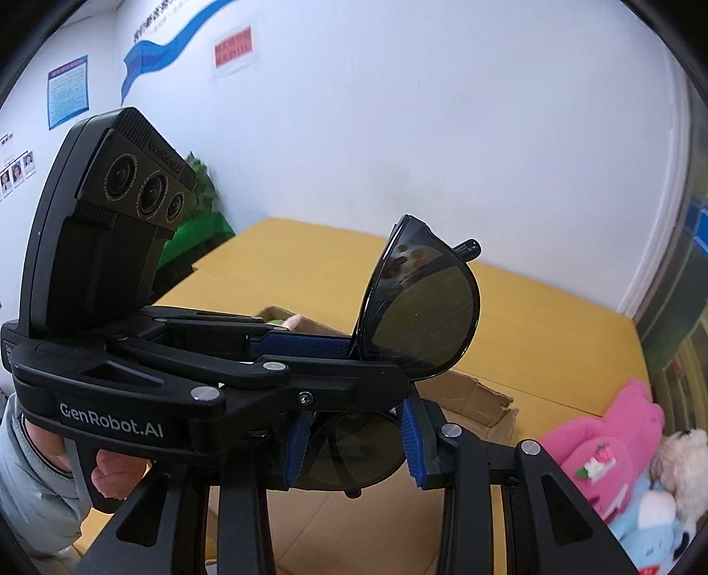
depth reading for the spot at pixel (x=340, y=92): 57.7 cm
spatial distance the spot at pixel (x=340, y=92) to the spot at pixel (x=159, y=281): 101.5 cm
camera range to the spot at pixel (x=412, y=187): 67.4 cm
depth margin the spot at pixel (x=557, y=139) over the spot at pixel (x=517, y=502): 34.6 cm
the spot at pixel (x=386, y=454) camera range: 10.4 cm
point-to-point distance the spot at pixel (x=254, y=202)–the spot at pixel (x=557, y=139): 106.1 cm
